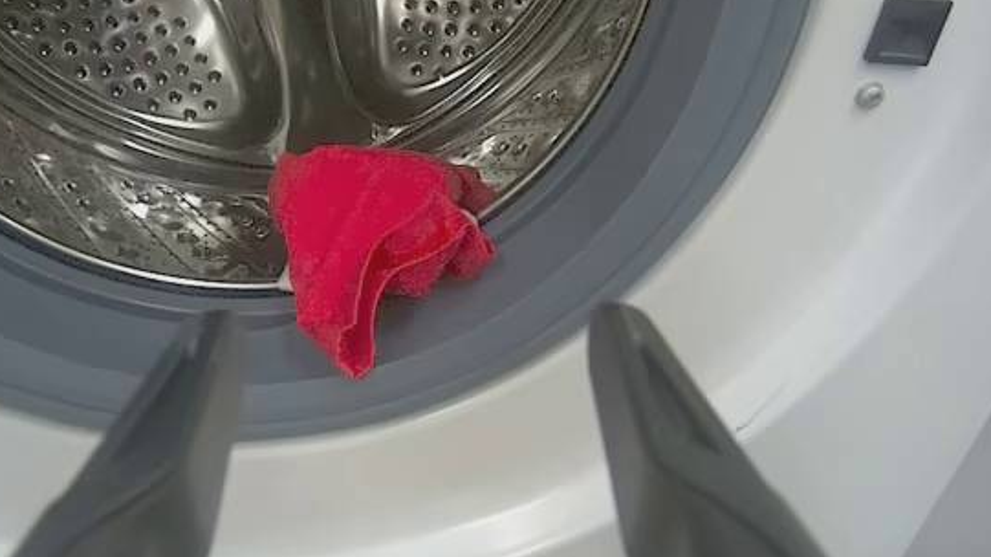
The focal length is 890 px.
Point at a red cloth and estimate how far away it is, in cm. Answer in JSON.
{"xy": [369, 204], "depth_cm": 32.3}
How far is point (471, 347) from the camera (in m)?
0.301
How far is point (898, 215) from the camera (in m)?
0.290
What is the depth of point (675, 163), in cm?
27.4
